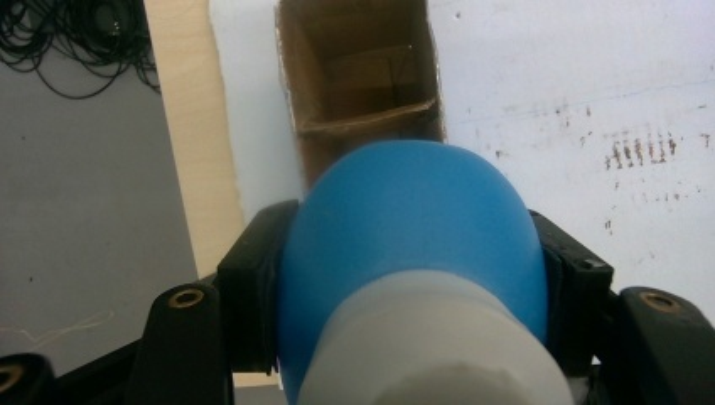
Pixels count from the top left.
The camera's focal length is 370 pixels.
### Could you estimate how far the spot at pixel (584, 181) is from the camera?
approx. 0.401 m

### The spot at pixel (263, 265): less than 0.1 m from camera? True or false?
true

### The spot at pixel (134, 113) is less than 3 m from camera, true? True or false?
true

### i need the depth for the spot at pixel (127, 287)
approx. 1.192 m

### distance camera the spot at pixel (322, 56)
approx. 0.378 m

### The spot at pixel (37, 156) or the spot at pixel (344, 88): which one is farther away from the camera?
the spot at pixel (37, 156)

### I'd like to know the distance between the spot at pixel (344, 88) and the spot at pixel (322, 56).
approx. 0.045 m

